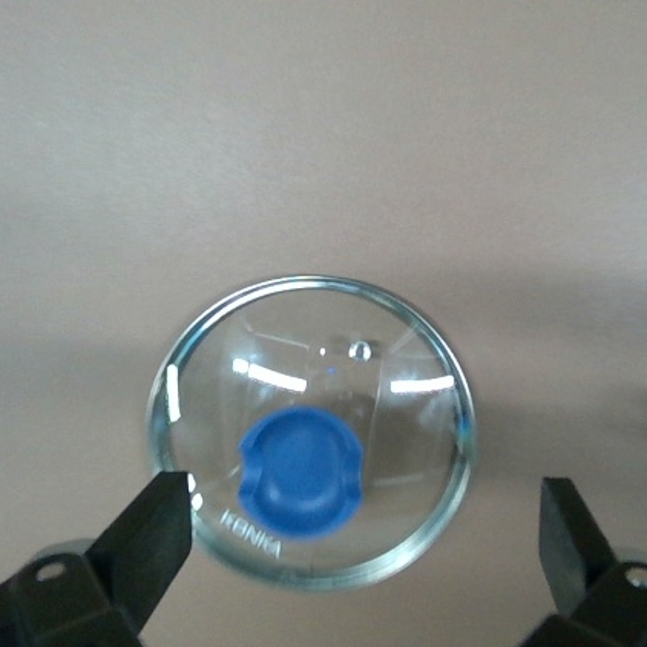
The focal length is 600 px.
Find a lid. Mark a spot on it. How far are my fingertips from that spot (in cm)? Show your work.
Where the fingertips would meet: pixel (366, 510), depth ≈ 16.4 cm
Lid: pixel (331, 500), depth ≈ 25.3 cm
Forward = object depth - fingertip depth = 25.3 - 16.4 = 8.9 cm
Right of the fingertips ≈ -2.0 cm
Down from the fingertips ≈ 3.0 cm
Total distance = √(forward² + right² + down²) = √(8.9² + (-2.0)² + 3.0²) = 9.6 cm
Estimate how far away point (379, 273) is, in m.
0.309
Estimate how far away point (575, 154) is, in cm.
31.0
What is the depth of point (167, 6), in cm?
29.4
